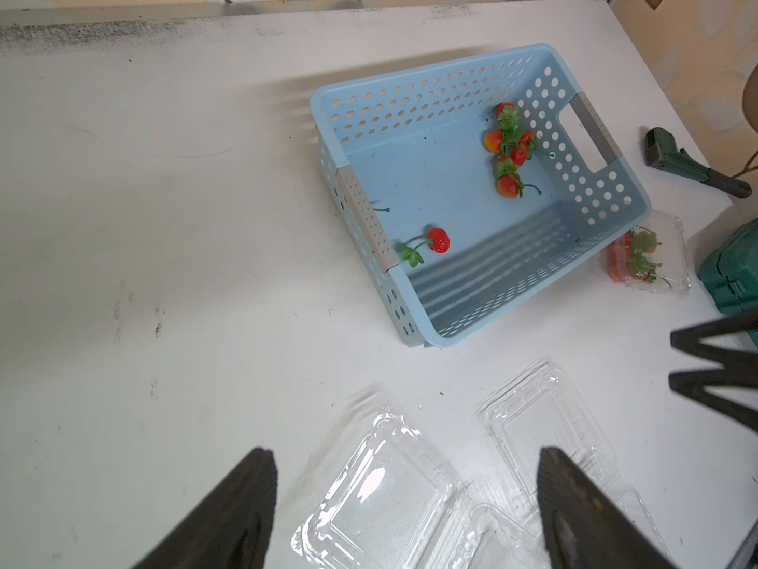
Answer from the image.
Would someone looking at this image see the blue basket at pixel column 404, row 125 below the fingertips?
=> no
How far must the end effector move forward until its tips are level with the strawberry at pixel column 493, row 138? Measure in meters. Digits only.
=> 0.378
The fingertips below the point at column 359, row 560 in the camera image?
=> no
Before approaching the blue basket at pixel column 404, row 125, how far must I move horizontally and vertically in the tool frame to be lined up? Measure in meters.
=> 0.004 to the left and 0.048 up
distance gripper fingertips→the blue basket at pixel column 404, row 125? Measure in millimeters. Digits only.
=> 335
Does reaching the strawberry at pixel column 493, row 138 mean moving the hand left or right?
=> right
